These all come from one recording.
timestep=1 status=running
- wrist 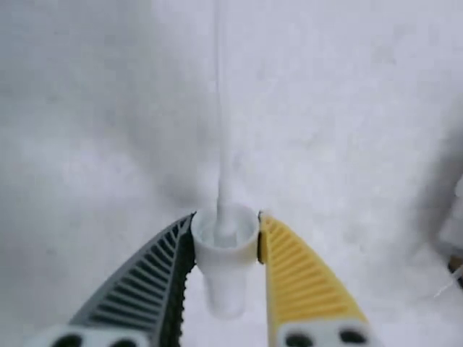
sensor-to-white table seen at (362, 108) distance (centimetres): 13.4
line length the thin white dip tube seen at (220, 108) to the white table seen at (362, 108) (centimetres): 5.8
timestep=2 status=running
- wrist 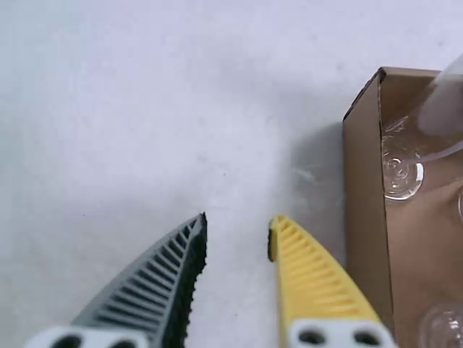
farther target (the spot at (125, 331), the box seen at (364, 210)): box seen at (364, 210)
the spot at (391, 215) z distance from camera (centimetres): 18.6
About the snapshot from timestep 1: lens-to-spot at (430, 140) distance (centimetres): 14.1
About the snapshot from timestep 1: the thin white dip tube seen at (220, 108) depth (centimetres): 13.3
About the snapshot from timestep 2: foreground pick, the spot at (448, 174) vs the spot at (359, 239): spot at (359, 239)
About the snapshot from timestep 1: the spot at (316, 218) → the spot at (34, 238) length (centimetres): 13.8
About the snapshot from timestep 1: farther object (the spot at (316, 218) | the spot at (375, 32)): spot at (316, 218)
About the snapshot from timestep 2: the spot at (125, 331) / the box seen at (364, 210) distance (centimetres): 12.3
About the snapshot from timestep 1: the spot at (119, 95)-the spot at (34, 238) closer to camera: spot at (119, 95)
